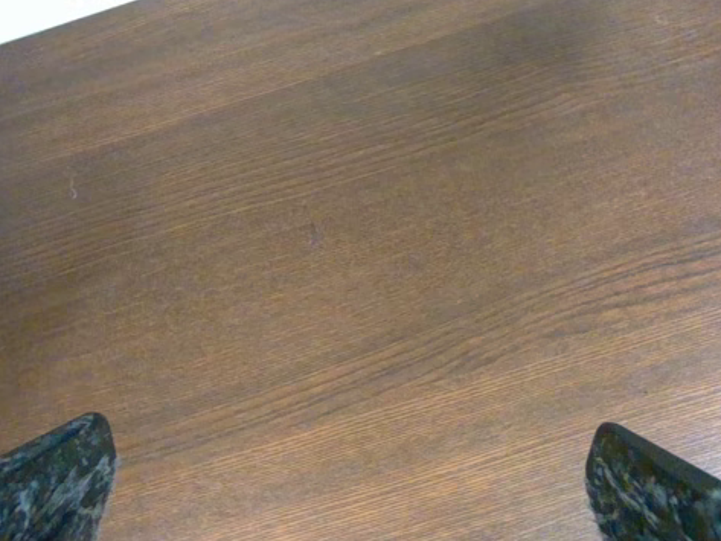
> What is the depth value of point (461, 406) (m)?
Roughly 0.350 metres
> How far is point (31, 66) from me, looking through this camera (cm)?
Roughly 47.1 centimetres
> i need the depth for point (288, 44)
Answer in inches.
Roughly 17.6 inches
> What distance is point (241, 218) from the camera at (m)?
Roughly 0.407 metres
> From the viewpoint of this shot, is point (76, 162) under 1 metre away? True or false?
True
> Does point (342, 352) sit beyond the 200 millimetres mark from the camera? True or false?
True
